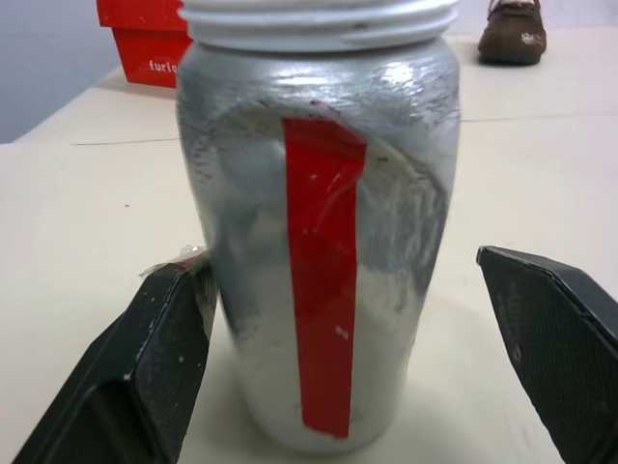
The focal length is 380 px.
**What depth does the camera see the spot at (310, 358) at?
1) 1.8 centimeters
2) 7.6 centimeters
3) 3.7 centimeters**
2) 7.6 centimeters

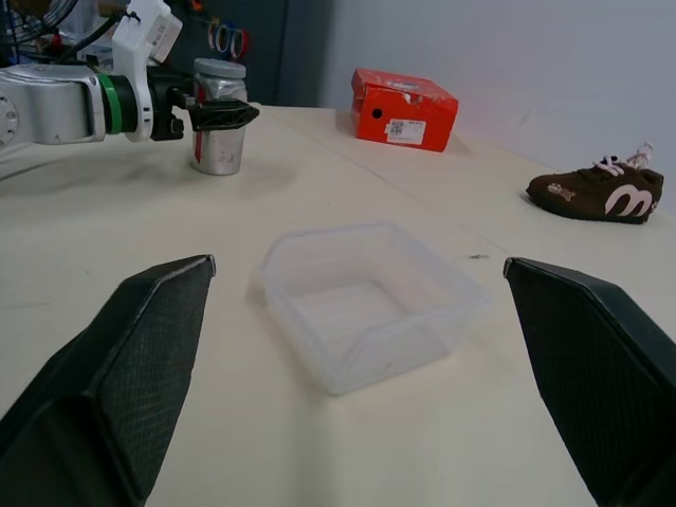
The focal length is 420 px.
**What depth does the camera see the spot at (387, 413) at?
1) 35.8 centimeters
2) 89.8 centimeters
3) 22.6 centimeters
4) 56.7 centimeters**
3) 22.6 centimeters

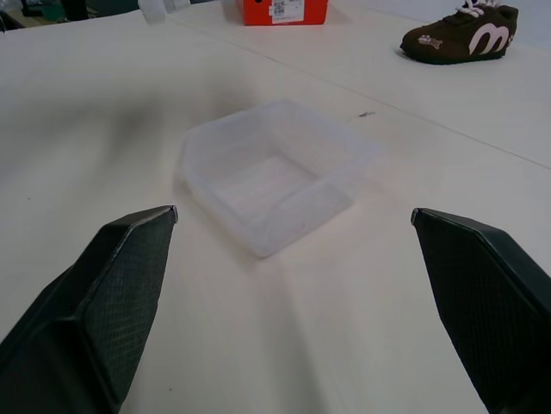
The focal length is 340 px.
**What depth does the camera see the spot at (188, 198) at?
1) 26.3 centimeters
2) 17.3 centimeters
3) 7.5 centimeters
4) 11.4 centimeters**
1) 26.3 centimeters

